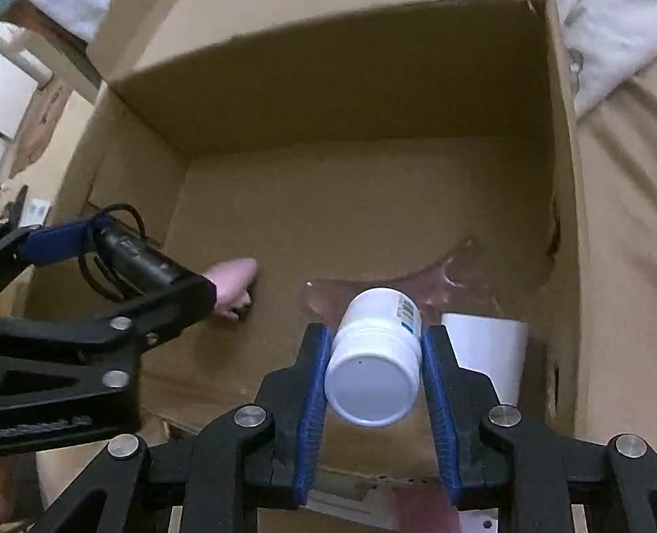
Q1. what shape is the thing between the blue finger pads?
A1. roughly cylindrical

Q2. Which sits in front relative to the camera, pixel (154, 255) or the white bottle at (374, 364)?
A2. The white bottle at (374, 364).

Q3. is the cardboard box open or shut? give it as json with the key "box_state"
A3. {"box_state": "open"}

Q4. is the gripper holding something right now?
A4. yes, it is

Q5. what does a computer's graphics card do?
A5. it handles the work of drawing images and video for the screen.

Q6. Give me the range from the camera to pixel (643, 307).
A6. 162 millimeters.

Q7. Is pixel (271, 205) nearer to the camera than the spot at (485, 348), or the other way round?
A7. The spot at (485, 348).

